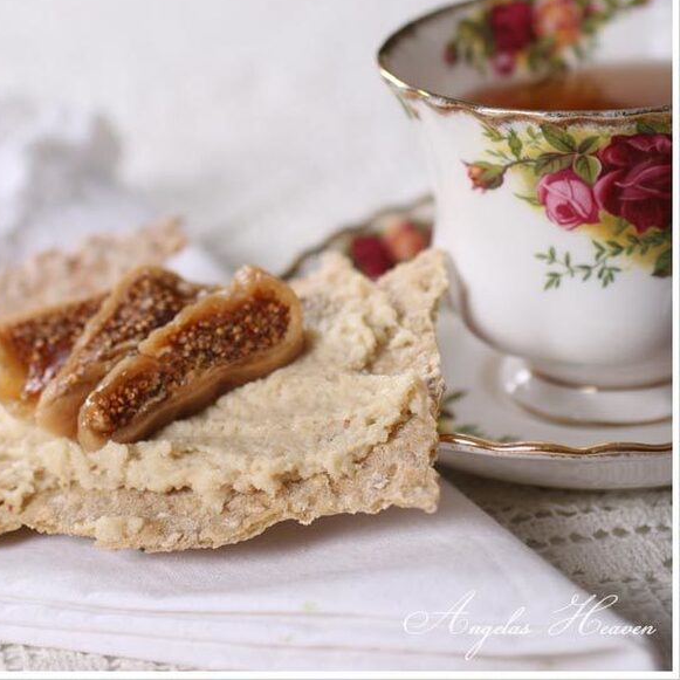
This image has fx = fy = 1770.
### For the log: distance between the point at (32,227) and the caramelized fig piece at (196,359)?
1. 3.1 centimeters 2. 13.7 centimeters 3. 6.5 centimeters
2

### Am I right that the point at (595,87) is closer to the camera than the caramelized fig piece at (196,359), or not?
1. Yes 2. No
2

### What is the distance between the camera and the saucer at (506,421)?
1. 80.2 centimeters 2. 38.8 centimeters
2

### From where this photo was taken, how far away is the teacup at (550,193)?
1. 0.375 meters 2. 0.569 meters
1

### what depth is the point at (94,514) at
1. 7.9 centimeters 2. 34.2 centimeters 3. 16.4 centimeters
2

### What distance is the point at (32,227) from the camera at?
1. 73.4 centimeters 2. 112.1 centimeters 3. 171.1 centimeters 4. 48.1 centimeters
4

